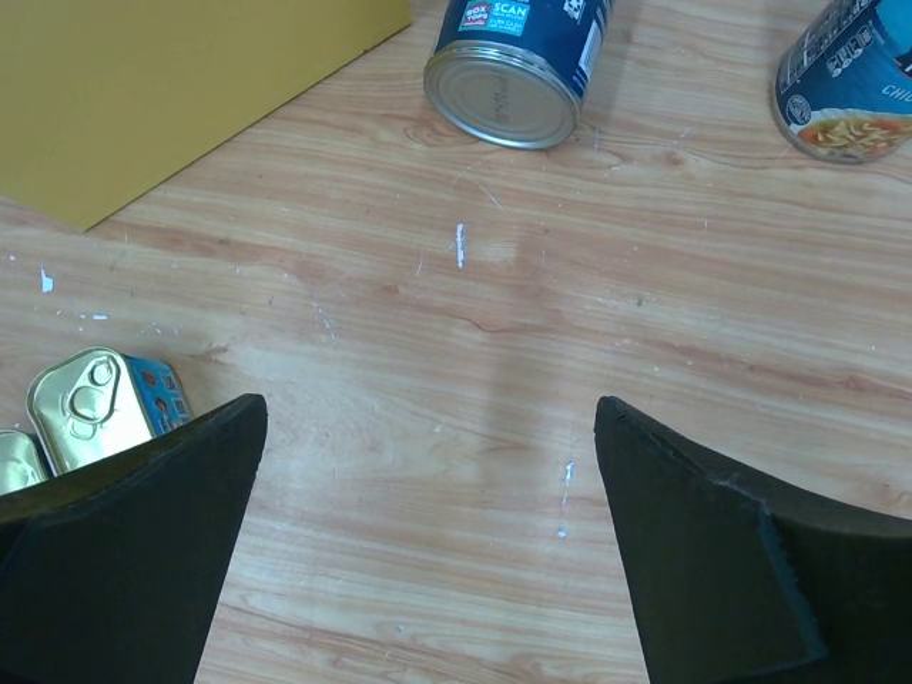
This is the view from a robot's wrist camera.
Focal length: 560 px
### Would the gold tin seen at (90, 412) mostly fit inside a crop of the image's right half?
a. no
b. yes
a

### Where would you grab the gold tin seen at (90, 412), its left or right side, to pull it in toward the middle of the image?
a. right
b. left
a

